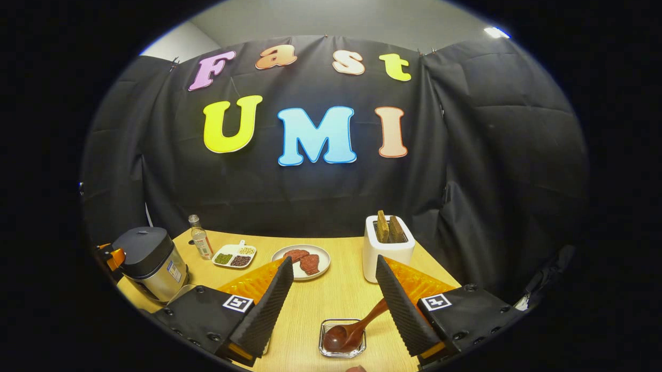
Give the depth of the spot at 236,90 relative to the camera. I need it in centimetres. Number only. 69.6
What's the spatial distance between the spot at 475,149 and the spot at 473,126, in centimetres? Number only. 14.5
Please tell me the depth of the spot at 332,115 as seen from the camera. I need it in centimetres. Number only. 80.6
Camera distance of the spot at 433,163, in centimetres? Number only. 86.1
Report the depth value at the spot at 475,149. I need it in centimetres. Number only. 63.5
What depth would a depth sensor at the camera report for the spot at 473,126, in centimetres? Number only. 62.0
